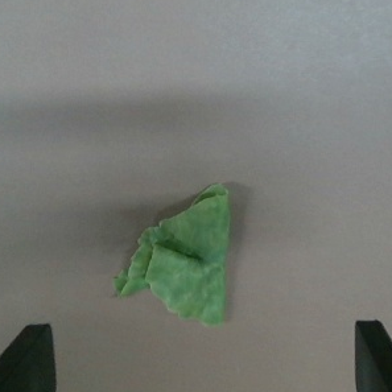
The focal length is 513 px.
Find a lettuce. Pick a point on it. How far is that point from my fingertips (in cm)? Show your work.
Where the fingertips would meet: pixel (205, 329), depth ≈ 16.4 cm
Lettuce: pixel (184, 267), depth ≈ 40.8 cm
Forward = object depth − fingertip depth = 40.8 − 16.4 = 24.4 cm
Right of the fingertips ≈ -3.3 cm
Down from the fingertips ≈ 3.9 cm
Straight-line distance = √(forward² + right² + down²) = √(24.4² + (-3.3)² + 3.9²) = 24.9 cm
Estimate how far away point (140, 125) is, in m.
0.400
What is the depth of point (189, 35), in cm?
38.7
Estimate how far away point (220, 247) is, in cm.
40.7
